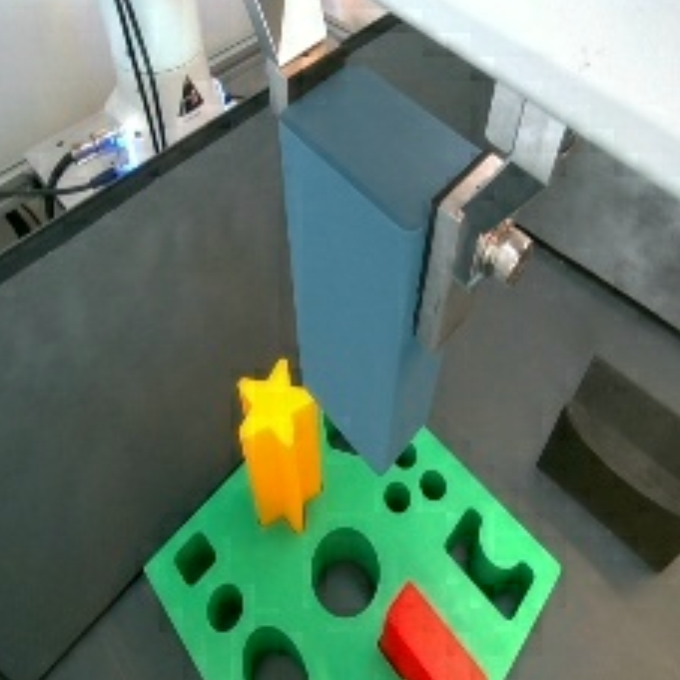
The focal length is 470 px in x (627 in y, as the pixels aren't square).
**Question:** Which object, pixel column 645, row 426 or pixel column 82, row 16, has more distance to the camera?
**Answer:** pixel column 82, row 16

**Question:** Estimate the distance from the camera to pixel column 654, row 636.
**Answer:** 37.7 centimetres

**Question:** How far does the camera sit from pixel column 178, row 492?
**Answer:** 42.3 centimetres

